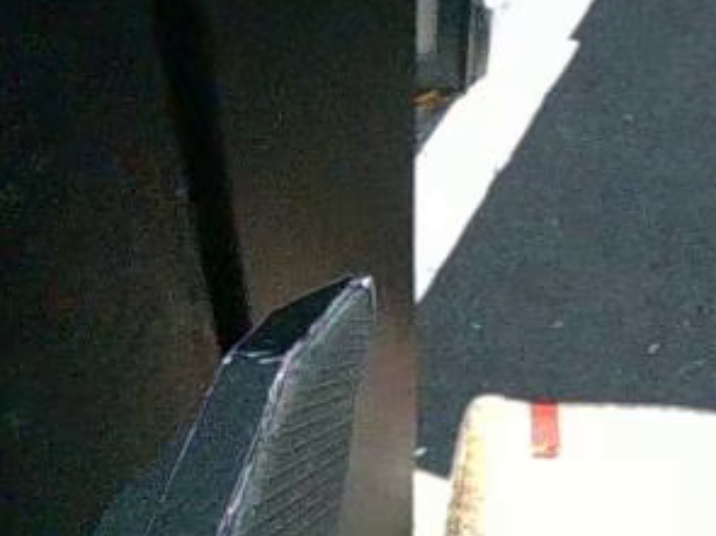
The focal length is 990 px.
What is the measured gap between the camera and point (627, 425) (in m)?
0.520

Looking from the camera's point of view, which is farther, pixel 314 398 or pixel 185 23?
pixel 185 23

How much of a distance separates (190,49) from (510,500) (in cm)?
37.2

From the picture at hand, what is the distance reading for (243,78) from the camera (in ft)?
0.588

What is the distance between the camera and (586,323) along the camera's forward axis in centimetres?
84.1

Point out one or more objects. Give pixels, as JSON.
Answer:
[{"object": "dark panel", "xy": [66, 93]}]

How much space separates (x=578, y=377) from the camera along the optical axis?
800 mm

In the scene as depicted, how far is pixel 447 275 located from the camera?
888 mm

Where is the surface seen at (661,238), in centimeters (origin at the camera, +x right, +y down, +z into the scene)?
(28.7, -2.6, 91.4)

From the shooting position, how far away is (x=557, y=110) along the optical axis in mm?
1065

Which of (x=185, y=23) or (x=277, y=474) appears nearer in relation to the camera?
(x=277, y=474)

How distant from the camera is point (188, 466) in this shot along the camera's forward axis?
81 mm

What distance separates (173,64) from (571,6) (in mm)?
1144

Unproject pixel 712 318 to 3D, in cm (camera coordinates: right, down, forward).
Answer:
(30.9, 4.6, 83.9)

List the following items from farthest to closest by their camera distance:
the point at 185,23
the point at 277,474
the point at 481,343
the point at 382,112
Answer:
the point at 481,343, the point at 382,112, the point at 185,23, the point at 277,474

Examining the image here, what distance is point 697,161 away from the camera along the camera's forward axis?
99.6cm
